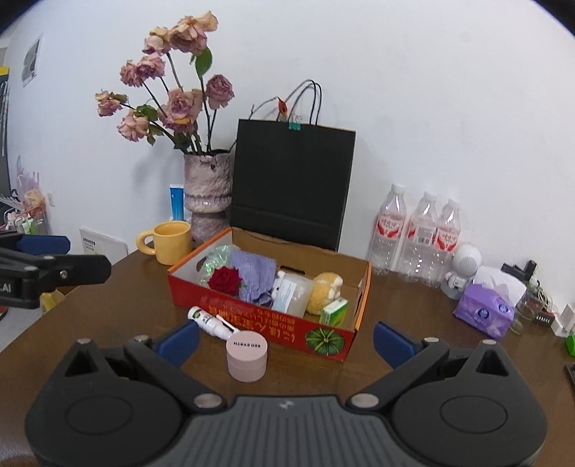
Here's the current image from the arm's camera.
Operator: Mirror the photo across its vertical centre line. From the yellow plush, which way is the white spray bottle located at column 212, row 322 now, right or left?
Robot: Right
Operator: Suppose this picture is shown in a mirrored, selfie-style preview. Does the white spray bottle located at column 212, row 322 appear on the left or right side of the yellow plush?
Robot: Right
